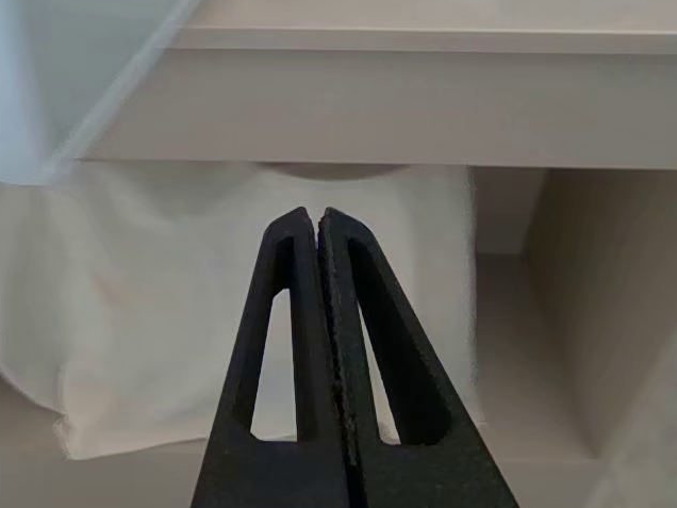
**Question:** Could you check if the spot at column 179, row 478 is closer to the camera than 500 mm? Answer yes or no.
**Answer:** no

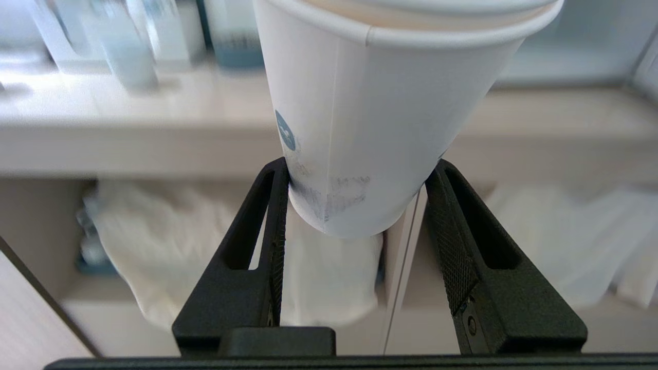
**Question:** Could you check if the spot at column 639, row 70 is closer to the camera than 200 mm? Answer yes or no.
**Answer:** no

